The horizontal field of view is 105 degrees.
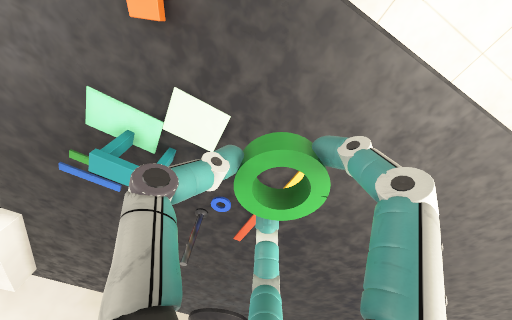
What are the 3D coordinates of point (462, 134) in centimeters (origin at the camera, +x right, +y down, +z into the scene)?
(48.9, -6.0, 46.6)

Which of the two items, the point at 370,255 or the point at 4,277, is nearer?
the point at 370,255

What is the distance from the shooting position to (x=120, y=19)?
376 millimetres

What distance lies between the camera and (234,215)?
688 mm

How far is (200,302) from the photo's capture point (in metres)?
1.16

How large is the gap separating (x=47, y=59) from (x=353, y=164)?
0.64 metres

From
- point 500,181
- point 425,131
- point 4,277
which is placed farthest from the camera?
point 4,277

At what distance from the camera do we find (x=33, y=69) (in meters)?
0.44

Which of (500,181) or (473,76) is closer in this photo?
(500,181)

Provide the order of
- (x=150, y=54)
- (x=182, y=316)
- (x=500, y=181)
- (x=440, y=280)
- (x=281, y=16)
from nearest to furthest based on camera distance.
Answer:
(x=440, y=280) < (x=281, y=16) < (x=150, y=54) < (x=500, y=181) < (x=182, y=316)

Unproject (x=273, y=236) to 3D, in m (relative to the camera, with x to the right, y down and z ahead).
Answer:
(0.011, 0.048, 0.123)

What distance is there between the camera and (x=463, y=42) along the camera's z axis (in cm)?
105.7

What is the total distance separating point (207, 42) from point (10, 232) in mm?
1045

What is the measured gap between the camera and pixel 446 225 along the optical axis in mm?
650

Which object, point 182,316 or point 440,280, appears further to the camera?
point 182,316

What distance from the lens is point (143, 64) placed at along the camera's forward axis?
0.42 m

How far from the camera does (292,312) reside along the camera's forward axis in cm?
116.3

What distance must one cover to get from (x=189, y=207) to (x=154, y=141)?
0.27m

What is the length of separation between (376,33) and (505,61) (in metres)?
1.41

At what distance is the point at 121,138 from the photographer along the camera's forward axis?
1.566ft

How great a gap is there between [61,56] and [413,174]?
2.070ft

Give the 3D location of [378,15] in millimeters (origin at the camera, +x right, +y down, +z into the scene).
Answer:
(632, -746, 1014)

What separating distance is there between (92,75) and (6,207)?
0.75 meters
